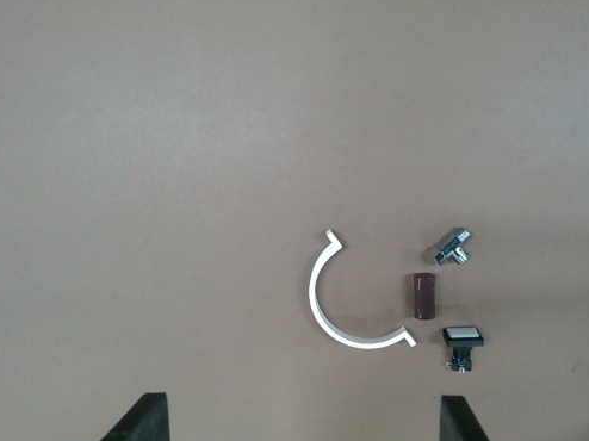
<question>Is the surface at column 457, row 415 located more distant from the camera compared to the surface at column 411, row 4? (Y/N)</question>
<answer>N.</answer>
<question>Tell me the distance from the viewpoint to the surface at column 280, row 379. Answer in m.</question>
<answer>0.672 m.</answer>
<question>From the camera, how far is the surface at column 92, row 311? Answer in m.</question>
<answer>0.687 m.</answer>
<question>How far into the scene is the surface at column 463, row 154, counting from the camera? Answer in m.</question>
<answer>0.613 m.</answer>
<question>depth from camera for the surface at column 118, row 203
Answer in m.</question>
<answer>0.666 m.</answer>
